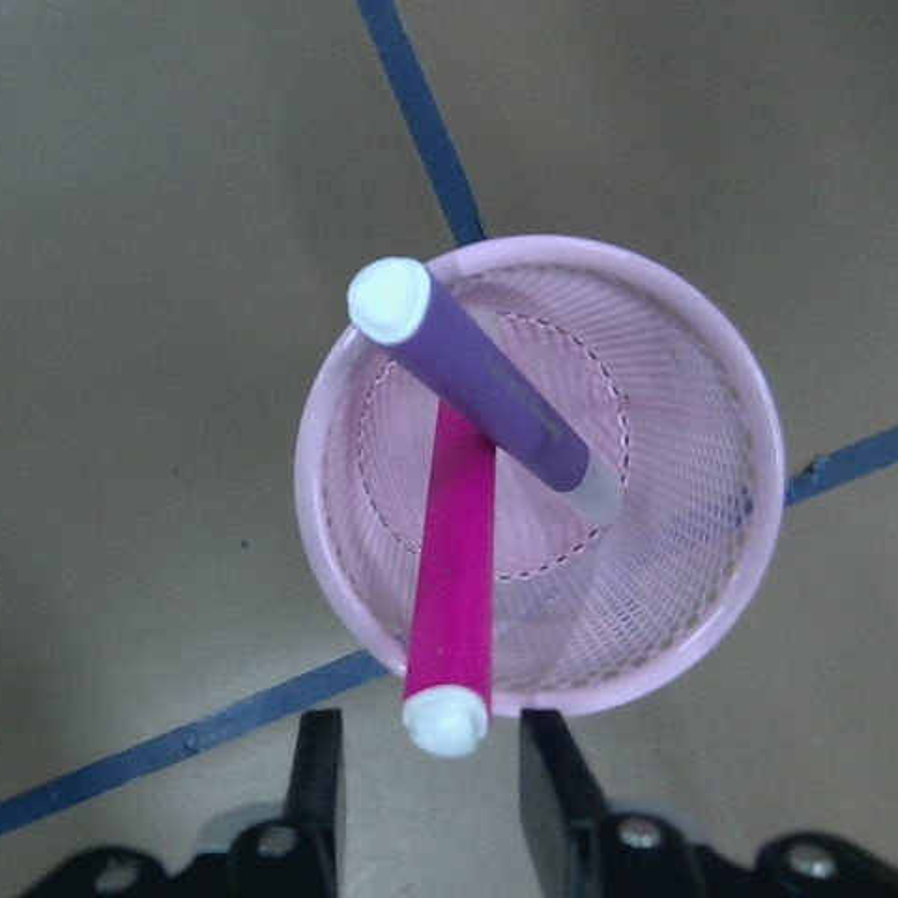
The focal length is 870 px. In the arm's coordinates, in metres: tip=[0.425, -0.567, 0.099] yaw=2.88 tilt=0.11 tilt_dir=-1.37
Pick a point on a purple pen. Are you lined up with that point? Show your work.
Purple pen: at (401, 307)
Spot straight below the gripper: (425, 640)
Error right in the image ≈ -0.002 m
Error up in the image ≈ 0.081 m
Image right, in the arm's axes = (cos(yaw), sin(yaw)) = (cos(2.88), sin(2.88)) = (-0.966, 0.259)
Image up, in the arm's axes = (-sin(yaw), cos(yaw)) = (-0.259, -0.966)
Move = error right × image right + error up × image up = -0.002 × (-0.966, 0.259) + 0.081 × (-0.259, -0.966) = (-0.019, -0.079) m
Goal = tip + move = (0.425, -0.567) + (-0.019, -0.079) = (0.406, -0.646) m
Distance to move = √((-0.019)² + (-0.079)²) = 0.081 m
Lined up (within 0.02 m)? 0.081 ≥ 0.02, so no
